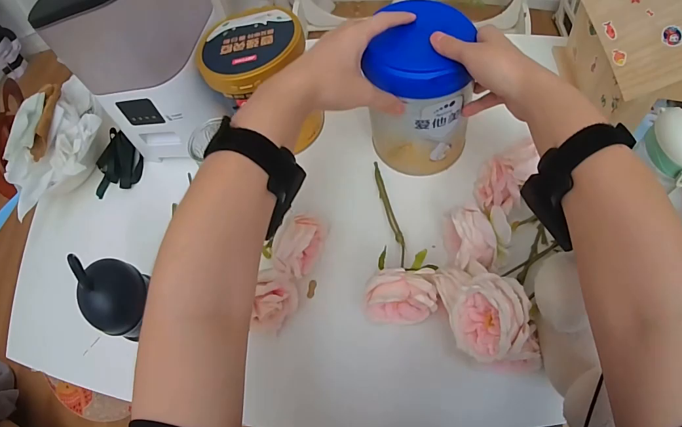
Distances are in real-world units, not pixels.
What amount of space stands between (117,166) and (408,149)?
45.4 centimetres

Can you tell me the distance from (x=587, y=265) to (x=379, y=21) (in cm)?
28.1

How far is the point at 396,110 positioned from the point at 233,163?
195 mm

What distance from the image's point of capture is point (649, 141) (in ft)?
1.06

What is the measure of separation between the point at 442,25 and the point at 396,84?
3.34 inches

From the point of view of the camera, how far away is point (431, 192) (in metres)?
0.50

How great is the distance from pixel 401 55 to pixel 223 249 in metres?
0.25

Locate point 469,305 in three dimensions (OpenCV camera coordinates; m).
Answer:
(0.123, 0.089, 0.368)

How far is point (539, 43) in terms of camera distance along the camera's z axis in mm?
604

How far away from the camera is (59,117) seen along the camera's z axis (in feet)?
1.65

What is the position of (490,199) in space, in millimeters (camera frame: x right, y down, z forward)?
(173, -15, 446)

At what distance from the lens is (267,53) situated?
41.5cm

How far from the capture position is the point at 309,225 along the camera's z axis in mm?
447

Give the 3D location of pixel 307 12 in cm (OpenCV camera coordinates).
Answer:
(-15.8, -89.2, 163.2)

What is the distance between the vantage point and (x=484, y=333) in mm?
351

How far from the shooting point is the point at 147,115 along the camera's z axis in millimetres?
476

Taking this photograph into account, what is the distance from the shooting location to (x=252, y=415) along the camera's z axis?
0.41 m
